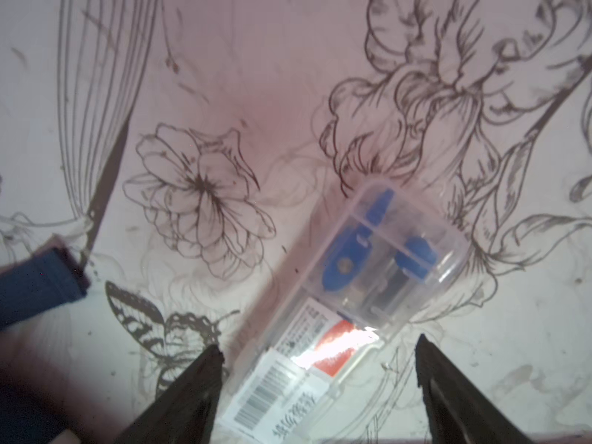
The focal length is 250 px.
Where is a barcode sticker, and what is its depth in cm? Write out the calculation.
Pixel: (280, 392)
Endpoints: (245, 381), (301, 420)
Apparent span = √((301 - 245)² + (420 - 381)²) = 68 px
Physical span ≈ 3.0 cm
Depth = focal length × physical span / apparent span = 250 × 3.0 / 68 = 11.0 cm
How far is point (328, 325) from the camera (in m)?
0.095
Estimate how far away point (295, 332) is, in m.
0.097
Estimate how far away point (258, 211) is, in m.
0.103
